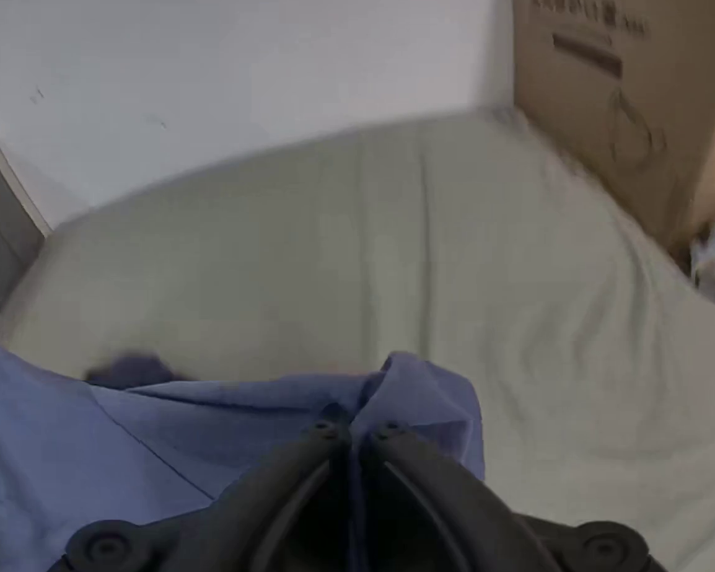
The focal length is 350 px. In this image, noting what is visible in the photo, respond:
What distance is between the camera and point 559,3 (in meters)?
0.439

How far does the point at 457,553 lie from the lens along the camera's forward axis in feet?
0.167

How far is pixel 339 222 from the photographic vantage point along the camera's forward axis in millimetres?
556

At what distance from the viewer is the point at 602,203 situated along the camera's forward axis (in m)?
0.475

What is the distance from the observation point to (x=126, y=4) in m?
0.499

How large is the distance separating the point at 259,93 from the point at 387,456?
84.2 cm

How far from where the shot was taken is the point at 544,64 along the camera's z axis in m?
0.581

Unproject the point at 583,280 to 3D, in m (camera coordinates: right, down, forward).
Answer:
(0.290, -0.003, 0.391)

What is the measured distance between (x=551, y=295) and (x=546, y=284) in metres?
0.019

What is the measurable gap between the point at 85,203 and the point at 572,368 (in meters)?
1.237

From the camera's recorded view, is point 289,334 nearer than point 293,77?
Yes

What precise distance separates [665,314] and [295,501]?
474 millimetres

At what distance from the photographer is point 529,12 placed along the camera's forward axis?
0.548 m

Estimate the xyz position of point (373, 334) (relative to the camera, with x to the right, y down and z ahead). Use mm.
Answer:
(19, 57, 403)

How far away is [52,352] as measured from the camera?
1.568ft

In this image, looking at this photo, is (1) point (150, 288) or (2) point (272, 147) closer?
(1) point (150, 288)

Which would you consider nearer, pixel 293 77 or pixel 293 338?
pixel 293 338

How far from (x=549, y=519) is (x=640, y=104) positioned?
54.9 cm

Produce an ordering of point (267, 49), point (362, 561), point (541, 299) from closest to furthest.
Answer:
point (362, 561)
point (541, 299)
point (267, 49)

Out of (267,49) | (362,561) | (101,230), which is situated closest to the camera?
(362,561)

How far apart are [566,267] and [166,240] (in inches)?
27.33

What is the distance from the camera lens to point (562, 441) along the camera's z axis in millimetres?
279

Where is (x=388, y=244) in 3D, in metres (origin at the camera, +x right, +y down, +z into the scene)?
(0.045, -0.059, 0.499)
